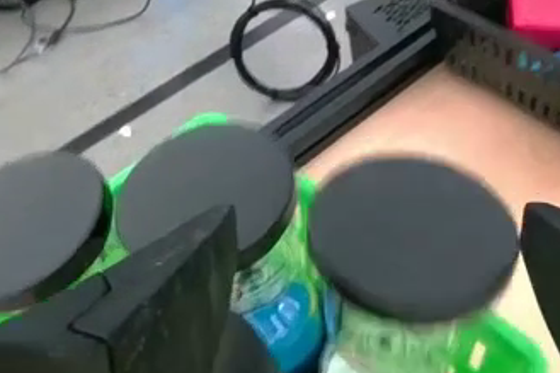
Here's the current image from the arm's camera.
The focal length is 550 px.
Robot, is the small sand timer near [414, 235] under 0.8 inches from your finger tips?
yes
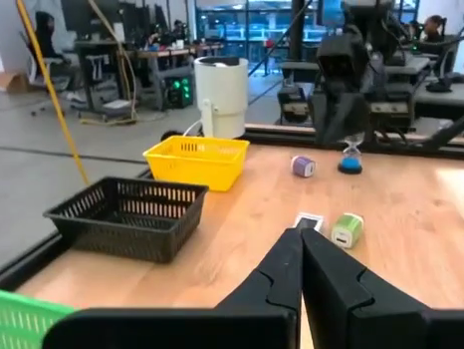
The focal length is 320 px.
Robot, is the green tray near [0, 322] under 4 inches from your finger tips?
no
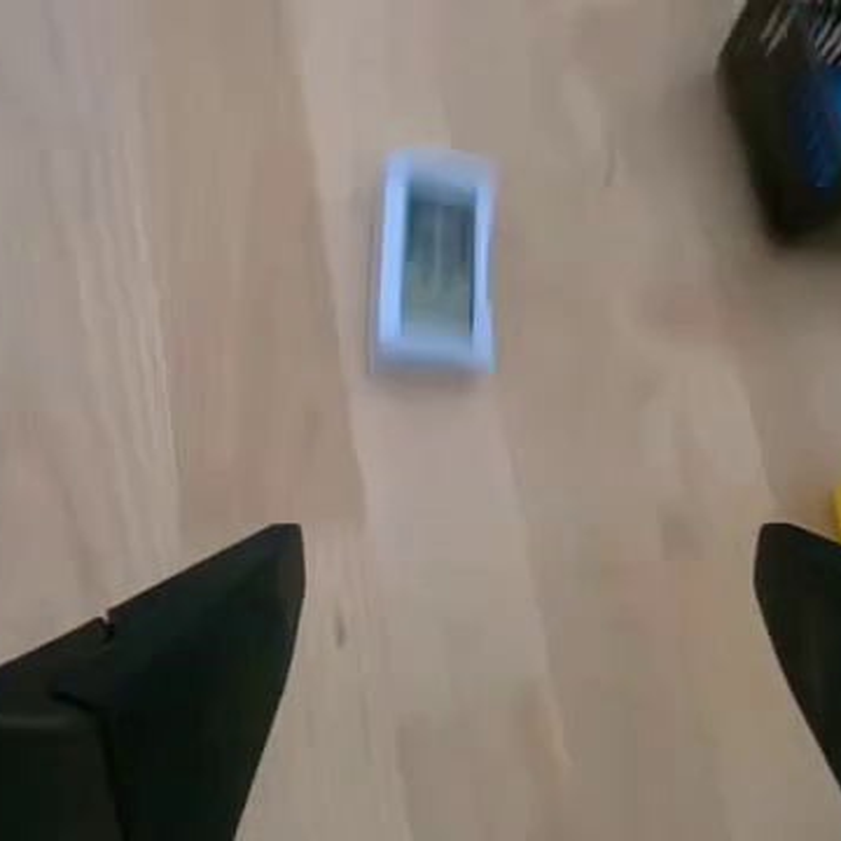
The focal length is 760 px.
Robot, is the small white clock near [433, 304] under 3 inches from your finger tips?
no
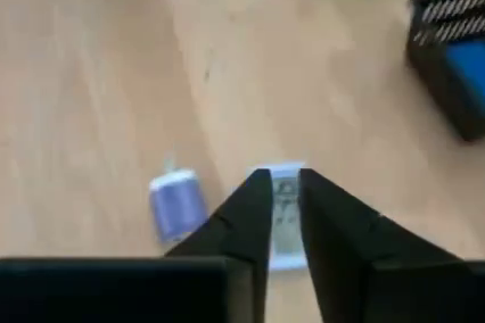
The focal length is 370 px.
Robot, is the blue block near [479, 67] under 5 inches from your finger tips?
no
